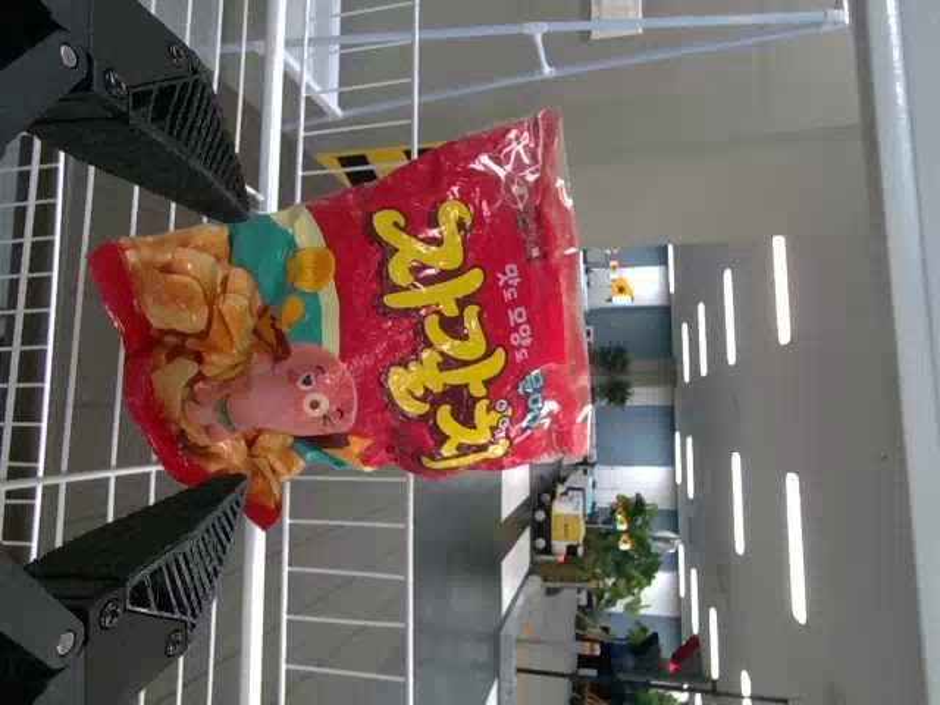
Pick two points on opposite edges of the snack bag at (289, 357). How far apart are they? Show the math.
Actual size ≈ 21.6 cm
Endpoints: (127, 401), (577, 280)
Size in the image = √((577 − 127)² + (401 − 280)²) = 466 px
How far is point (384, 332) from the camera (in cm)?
23.7
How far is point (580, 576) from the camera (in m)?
7.724
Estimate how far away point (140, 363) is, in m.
0.258
